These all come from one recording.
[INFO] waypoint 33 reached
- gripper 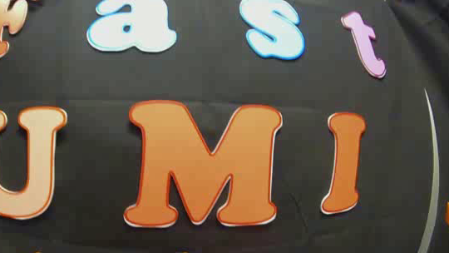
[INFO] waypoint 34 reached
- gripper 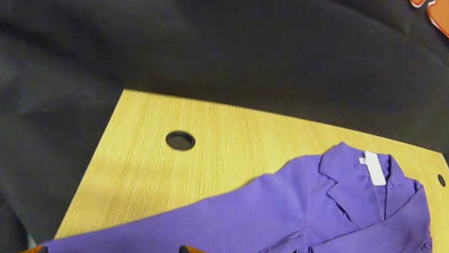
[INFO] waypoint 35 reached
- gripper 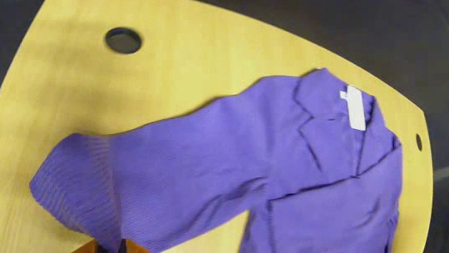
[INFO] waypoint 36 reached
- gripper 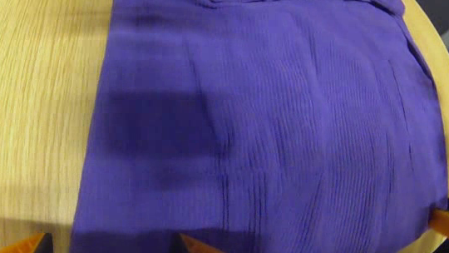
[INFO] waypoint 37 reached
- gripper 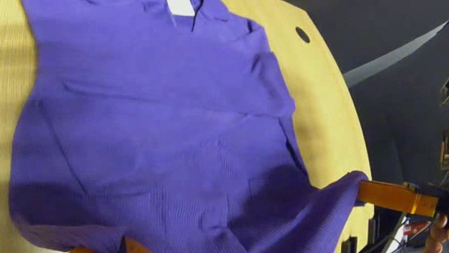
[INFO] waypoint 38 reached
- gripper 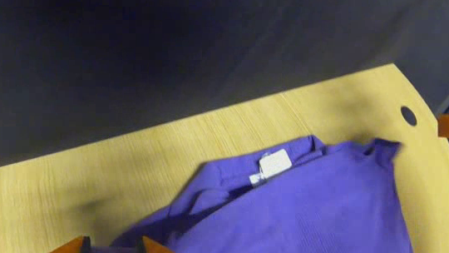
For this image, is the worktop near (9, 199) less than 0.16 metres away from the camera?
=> No
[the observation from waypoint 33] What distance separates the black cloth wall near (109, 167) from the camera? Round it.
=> Roughly 0.57 metres
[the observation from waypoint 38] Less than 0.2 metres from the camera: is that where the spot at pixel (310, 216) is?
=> No
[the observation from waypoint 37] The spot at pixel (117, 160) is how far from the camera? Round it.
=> Roughly 0.26 metres
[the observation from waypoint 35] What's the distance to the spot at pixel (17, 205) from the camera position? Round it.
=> Roughly 0.20 metres
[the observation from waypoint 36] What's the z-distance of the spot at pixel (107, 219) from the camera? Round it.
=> Roughly 0.13 metres
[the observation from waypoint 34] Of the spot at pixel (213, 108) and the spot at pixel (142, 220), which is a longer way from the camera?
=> The spot at pixel (213, 108)
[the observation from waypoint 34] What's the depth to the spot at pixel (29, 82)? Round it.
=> Roughly 0.48 metres
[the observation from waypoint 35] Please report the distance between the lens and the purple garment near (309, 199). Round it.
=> Roughly 0.37 metres
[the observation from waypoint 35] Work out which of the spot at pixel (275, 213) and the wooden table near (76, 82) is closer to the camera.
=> The wooden table near (76, 82)
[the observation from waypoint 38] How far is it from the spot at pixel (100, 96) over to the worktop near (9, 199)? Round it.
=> Roughly 0.23 metres
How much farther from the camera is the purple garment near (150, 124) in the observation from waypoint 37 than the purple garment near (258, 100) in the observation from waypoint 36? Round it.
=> 0.12 metres
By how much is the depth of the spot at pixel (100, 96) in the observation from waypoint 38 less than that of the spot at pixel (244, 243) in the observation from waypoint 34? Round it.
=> 0.11 metres
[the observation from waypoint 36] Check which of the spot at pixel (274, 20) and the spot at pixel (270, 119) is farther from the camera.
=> The spot at pixel (274, 20)
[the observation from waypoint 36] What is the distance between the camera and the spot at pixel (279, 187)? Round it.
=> Roughly 0.16 metres
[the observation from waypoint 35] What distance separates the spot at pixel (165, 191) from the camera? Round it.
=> Roughly 0.29 metres
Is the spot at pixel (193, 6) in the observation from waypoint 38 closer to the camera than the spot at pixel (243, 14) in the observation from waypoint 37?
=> Yes
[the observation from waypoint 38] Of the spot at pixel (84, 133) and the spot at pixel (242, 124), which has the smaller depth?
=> The spot at pixel (84, 133)
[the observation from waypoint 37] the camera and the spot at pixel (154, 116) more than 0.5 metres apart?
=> No
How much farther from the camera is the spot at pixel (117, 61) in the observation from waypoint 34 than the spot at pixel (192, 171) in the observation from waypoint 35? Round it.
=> 0.18 metres
